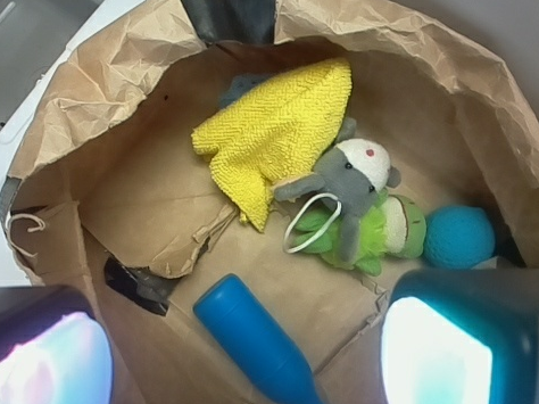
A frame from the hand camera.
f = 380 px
Straight-line distance, the wide brown paper bag @ x=471, y=90 to the blue bottle @ x=260, y=347: 166 mm.
To grasp the yellow cloth, the gripper must open about 54 mm.
The vector from the teal ball @ x=458, y=236 to the grey plush mouse @ x=350, y=176 has a length of 75 mm.
